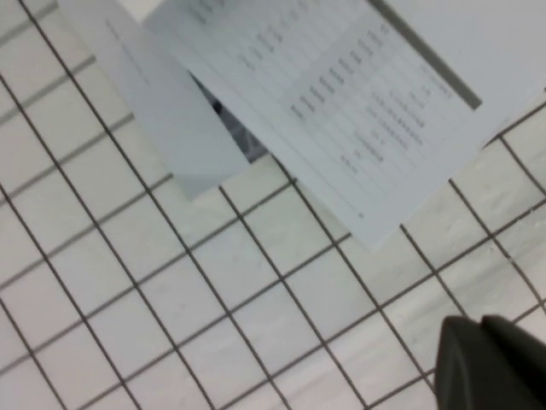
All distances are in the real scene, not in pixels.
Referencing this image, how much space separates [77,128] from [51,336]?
0.135 metres

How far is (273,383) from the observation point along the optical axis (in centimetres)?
32.3

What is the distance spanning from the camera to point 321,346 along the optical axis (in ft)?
1.052

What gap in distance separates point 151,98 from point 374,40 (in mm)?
144

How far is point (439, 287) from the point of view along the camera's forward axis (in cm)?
31.4

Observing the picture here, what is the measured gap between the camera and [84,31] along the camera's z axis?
13.26 inches

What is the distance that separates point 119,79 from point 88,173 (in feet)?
0.211

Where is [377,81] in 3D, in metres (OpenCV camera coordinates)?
(0.065, -0.082, 0.318)

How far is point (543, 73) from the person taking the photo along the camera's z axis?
0.313 meters

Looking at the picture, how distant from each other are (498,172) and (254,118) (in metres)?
0.152

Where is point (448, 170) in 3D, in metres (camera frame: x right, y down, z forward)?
(0.107, -0.028, 0.316)

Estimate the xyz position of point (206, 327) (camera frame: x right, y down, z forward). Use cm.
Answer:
(-4.1, 7.0, 32.8)

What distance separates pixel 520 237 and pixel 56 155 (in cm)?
29.4

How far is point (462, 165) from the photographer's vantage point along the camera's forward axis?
0.316 metres

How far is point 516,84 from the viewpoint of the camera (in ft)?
1.029

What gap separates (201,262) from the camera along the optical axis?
0.328 m

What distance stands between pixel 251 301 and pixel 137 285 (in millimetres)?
74

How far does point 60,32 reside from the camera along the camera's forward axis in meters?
0.338
